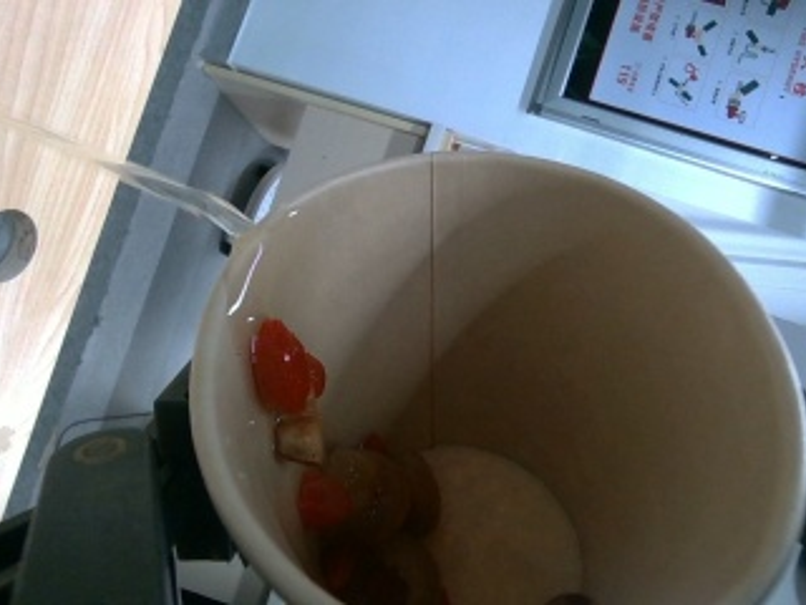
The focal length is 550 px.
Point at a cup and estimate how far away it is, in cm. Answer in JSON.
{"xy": [530, 321], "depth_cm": 12.6}
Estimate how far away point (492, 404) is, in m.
0.151
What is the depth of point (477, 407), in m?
0.153
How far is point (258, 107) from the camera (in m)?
1.700
